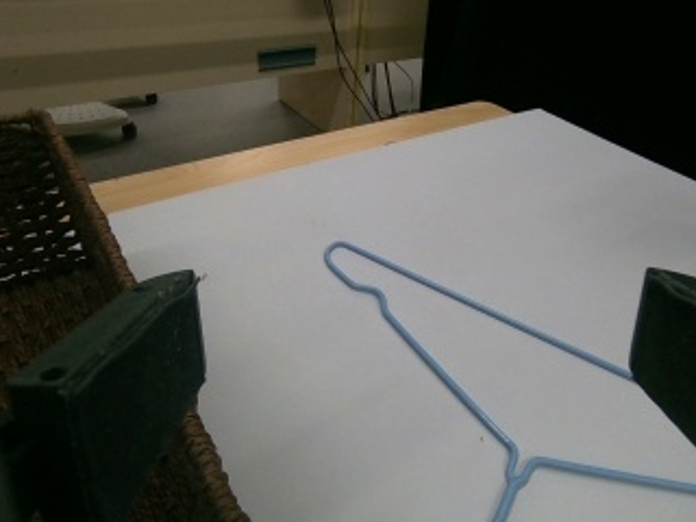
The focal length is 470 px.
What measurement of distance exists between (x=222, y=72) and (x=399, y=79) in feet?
2.945

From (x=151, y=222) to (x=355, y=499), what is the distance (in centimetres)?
28.8

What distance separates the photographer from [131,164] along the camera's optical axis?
5.275 ft

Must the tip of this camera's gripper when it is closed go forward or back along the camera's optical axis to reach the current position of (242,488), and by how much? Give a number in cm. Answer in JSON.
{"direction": "forward", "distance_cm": 12.8}

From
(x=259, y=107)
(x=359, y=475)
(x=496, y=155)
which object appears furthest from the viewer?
(x=259, y=107)

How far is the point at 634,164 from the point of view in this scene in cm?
55.6

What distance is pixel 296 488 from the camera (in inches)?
9.57

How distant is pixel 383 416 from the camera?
0.910 feet

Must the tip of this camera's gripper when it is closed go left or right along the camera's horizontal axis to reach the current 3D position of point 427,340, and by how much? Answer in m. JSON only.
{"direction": "right", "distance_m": 0.041}

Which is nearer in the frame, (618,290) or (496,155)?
(618,290)

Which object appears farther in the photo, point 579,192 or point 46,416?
point 579,192

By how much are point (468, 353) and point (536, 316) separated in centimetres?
7.0

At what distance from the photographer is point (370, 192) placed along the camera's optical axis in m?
0.472

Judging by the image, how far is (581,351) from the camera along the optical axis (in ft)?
1.058

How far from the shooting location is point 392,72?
6.749 feet

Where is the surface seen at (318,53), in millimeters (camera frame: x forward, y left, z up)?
(1602, 98, 704)

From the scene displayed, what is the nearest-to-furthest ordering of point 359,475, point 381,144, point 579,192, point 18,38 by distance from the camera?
1. point 359,475
2. point 579,192
3. point 381,144
4. point 18,38

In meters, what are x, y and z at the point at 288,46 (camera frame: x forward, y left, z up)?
(1.537, 0.193, 0.695)

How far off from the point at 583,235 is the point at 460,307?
0.171 m

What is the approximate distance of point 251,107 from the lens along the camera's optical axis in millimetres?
2036

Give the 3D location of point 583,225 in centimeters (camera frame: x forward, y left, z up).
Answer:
(44.7, -22.9, 3.5)

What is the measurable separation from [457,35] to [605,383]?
1141mm

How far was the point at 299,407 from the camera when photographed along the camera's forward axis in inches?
11.01

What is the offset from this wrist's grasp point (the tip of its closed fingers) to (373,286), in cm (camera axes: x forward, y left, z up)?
(24.8, -0.5, -1.2)

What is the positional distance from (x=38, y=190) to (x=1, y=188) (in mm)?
19

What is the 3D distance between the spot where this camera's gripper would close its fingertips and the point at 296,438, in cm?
18.2

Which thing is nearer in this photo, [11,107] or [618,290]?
[618,290]
